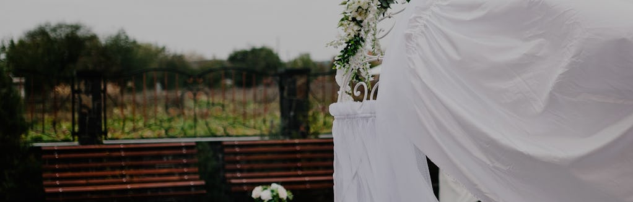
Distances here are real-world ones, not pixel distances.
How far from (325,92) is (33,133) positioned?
4639 mm

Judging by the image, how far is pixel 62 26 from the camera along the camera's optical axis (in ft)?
125

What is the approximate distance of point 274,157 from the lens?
496 inches

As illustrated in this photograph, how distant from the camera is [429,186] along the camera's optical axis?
389 cm

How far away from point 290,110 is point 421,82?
951 centimetres

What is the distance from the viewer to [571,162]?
307 cm

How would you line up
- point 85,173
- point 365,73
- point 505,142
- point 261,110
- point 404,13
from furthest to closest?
1. point 261,110
2. point 85,173
3. point 365,73
4. point 404,13
5. point 505,142

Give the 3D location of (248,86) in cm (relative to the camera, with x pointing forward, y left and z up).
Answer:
(2983, 218, 47)

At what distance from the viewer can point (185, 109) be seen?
14.7 meters

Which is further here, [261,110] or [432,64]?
[261,110]

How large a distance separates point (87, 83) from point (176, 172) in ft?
5.88

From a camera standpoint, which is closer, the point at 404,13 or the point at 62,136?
the point at 404,13

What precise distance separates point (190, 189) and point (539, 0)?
9.20 metres

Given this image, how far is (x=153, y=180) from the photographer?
12.0 meters

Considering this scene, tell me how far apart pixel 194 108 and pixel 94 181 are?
231 cm

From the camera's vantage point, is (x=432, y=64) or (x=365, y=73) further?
(x=365, y=73)

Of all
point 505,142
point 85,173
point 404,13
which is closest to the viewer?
point 505,142

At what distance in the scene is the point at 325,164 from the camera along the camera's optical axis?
12706 mm

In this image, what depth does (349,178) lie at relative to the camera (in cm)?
440

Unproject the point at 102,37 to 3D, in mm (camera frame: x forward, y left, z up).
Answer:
(37664, 8631, 2597)

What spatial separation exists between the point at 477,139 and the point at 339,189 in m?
1.22

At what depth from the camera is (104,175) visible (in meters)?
12.0

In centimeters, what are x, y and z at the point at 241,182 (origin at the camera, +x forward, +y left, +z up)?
(1221, 98, -108)
